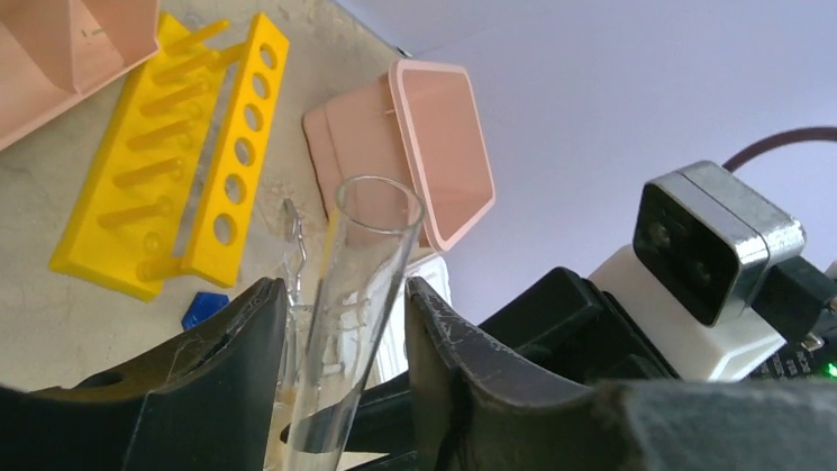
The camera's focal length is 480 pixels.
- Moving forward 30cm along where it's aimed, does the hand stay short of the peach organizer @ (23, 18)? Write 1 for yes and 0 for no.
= 0
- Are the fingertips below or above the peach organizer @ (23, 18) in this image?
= below
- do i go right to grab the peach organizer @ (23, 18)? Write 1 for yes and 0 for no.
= 0
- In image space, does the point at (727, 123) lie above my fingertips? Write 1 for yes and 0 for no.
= 1
